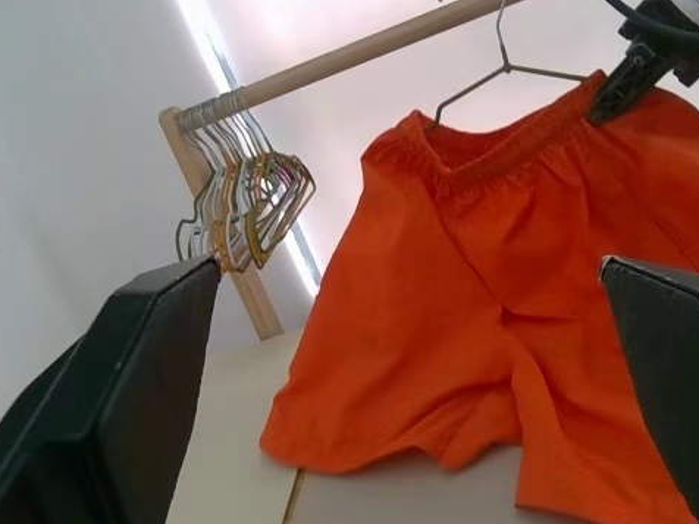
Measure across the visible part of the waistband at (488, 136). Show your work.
Actual span ≈ 13.0 cm
Endpoints: (419, 152), (585, 115)
Span in the image = √((585 - 419)² + (152 - 115)²) = 170 px
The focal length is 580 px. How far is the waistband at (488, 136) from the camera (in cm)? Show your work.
Distance from the camera = focal length · actual span / span in the image = 580 · 13.0 / 170 = 44.4 cm
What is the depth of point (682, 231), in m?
0.413
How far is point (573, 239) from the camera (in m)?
0.447
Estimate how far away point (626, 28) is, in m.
0.415
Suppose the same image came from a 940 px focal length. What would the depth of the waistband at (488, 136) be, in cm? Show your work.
Distance from the camera = focal length · actual span / span in the image = 940 · 13.0 / 170 = 71.9 cm
